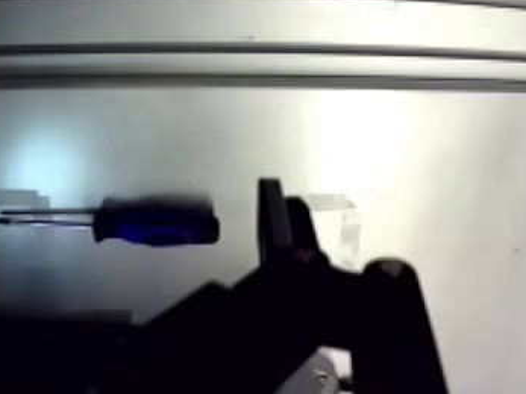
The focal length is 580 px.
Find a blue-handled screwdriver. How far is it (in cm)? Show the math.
Pixel: (152, 220)
Edges: (108, 199), (108, 238)
Size in pixels = 238 - 199 = 39 px
Actual size ~ 3.7 cm
Distance = focal length * actual size / size in pixels = 580 * 3.7 / 39 = 55.0 cm
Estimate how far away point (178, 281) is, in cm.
57.0
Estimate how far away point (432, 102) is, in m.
0.487
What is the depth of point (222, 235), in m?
0.543
